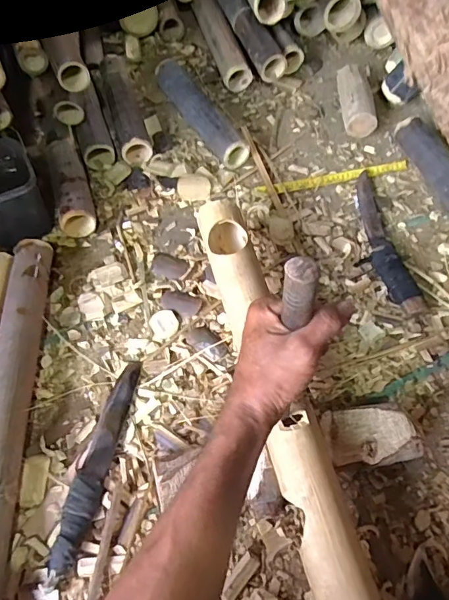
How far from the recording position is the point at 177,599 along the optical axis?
27.2cm

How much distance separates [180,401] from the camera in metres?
0.620

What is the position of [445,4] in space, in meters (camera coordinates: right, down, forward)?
(0.095, -0.127, 0.197)

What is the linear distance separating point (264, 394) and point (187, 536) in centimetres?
11.4

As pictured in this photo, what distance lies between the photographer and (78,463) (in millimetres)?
571

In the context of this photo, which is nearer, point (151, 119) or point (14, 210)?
point (14, 210)

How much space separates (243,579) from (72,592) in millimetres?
193

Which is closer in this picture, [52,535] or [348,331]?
[52,535]

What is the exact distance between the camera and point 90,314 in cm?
67.8

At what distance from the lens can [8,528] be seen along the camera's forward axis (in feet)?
1.680

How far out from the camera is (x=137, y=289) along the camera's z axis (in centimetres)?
70.3

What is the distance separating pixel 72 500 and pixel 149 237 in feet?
1.332

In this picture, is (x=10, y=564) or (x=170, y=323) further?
(x=170, y=323)

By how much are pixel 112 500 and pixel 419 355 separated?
0.465 metres

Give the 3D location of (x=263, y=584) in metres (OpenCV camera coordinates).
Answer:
(0.045, 0.326, 0.523)

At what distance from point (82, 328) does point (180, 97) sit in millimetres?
473

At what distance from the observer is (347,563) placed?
0.451 m

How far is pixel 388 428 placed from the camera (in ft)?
1.840

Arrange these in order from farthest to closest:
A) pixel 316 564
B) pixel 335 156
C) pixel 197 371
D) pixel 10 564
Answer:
pixel 335 156 → pixel 197 371 → pixel 10 564 → pixel 316 564

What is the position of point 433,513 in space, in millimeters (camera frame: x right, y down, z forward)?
(260, 265, 567)

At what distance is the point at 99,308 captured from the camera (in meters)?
0.683

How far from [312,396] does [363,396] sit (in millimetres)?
70

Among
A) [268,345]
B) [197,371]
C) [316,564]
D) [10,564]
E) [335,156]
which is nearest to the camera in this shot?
[268,345]
